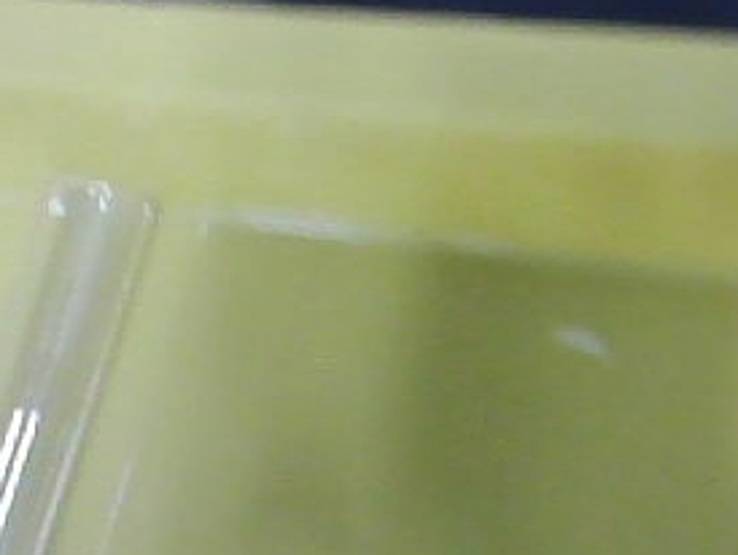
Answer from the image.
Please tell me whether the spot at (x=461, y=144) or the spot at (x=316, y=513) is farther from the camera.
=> Looks like the spot at (x=316, y=513).
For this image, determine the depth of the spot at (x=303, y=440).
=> It's 201 mm away.
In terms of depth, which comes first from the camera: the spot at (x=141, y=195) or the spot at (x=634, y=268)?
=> The spot at (x=634, y=268), I think.
